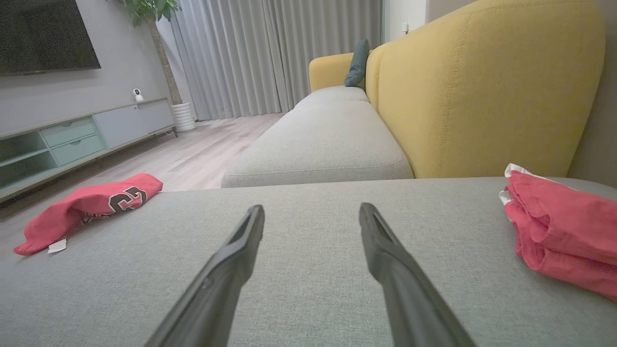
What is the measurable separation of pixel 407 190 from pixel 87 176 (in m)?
2.728

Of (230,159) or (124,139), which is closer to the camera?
(230,159)

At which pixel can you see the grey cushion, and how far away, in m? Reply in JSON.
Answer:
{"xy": [308, 289], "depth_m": 0.240}

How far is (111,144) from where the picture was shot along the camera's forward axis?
86.23 inches

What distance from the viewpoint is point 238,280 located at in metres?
0.078

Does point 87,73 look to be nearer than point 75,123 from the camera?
No

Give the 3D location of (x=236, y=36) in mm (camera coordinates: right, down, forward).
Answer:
(-1065, -2304, 3439)

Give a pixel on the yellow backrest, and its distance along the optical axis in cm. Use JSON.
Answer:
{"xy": [472, 86], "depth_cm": 45.4}

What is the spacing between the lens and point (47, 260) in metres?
0.350

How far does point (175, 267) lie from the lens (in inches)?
11.55

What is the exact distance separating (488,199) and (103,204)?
0.652 metres

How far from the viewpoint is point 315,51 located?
3419 mm

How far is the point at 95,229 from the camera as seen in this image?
0.417m

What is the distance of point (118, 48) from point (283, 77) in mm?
2056

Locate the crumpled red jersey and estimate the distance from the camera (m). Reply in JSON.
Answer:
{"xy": [92, 205], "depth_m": 0.417}

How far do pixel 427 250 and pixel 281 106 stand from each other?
153.85 inches

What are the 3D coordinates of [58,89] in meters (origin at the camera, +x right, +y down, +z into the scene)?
(-2.268, -0.936, 2.027)

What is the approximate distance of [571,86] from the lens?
41.8cm

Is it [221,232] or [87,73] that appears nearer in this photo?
[221,232]

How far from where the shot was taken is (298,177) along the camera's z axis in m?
0.652
